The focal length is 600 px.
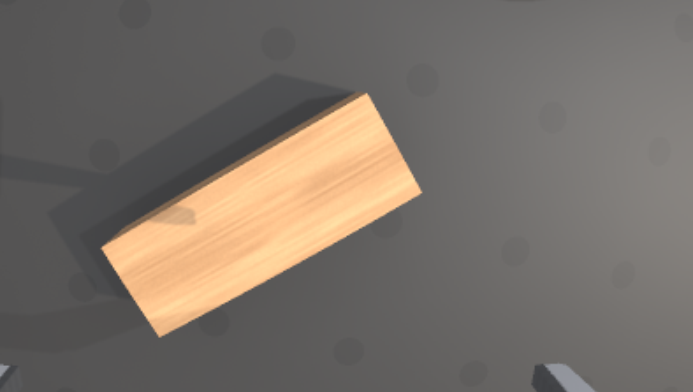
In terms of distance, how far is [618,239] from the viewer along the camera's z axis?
0.651 ft

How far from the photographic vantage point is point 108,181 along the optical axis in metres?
0.178

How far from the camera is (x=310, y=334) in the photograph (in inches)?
7.63

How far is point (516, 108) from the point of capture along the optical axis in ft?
0.611

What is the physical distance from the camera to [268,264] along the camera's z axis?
0.532 ft

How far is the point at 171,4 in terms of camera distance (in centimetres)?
17.0

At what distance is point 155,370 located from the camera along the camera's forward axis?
7.54 inches

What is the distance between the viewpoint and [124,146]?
0.177 metres

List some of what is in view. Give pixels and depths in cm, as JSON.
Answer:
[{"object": "block", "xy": [262, 215], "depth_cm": 15.9}]
